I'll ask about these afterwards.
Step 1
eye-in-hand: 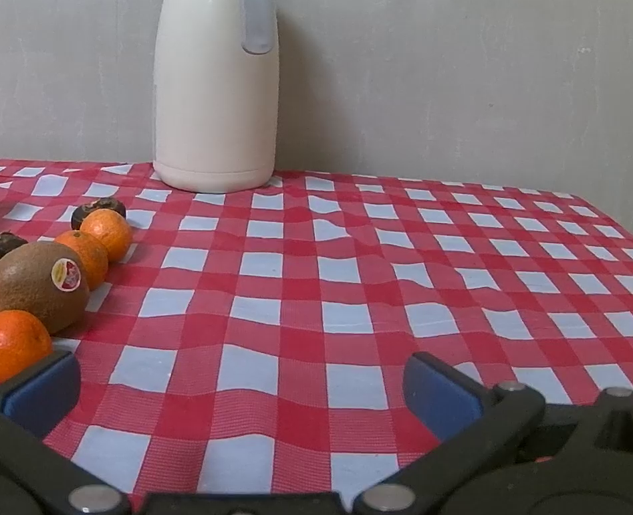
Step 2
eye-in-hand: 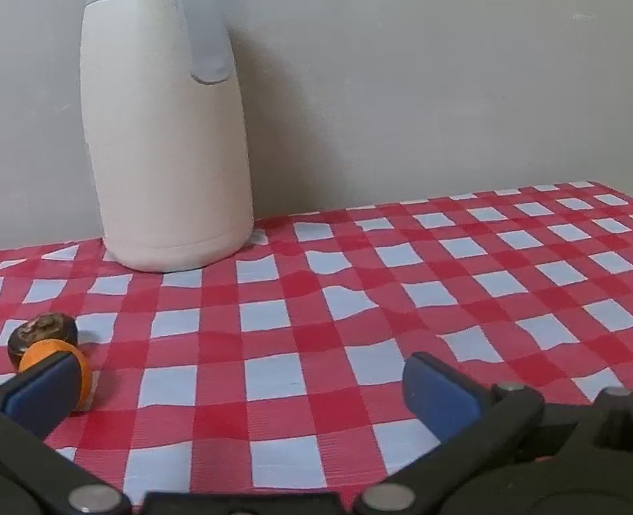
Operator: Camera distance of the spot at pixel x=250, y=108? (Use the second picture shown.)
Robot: The spot at pixel x=250, y=108 sits 0.466m from the camera.
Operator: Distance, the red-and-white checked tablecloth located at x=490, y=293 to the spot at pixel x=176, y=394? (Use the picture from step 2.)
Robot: From the red-and-white checked tablecloth located at x=490, y=293 to the spot at pixel x=176, y=394 it is 0.212m.
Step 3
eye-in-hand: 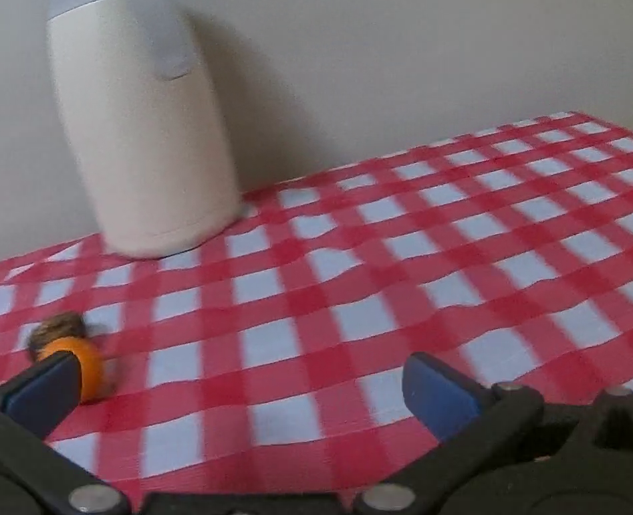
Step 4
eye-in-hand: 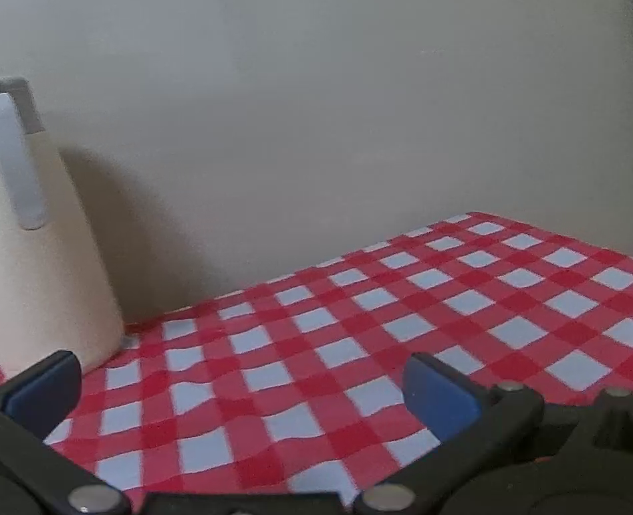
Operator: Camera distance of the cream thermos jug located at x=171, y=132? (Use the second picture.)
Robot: The z-distance from the camera to the cream thermos jug located at x=171, y=132 is 0.329m.
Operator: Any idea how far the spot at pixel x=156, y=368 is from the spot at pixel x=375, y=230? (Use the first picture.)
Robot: A string stretched from the spot at pixel x=156, y=368 to the spot at pixel x=375, y=230 would measure 0.247m.
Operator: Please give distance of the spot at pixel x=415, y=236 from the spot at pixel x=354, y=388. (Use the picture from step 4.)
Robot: The real-world distance between the spot at pixel x=415, y=236 and the spot at pixel x=354, y=388 is approximately 0.273m.
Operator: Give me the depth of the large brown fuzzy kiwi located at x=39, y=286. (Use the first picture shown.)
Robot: The large brown fuzzy kiwi located at x=39, y=286 has a depth from the camera of 0.228m.
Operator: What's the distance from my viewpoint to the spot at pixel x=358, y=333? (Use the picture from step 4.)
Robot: The z-distance from the camera to the spot at pixel x=358, y=333 is 0.380m.
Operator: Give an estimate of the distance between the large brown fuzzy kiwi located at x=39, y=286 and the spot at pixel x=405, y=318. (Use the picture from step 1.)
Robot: The distance of the large brown fuzzy kiwi located at x=39, y=286 from the spot at pixel x=405, y=318 is about 0.216m.
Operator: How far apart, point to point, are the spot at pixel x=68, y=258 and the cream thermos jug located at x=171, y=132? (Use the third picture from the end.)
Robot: The vector from the spot at pixel x=68, y=258 to the cream thermos jug located at x=171, y=132 has a length of 0.152m.
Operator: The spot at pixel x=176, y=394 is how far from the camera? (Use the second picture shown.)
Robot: The camera is separated from the spot at pixel x=176, y=394 by 0.242m.
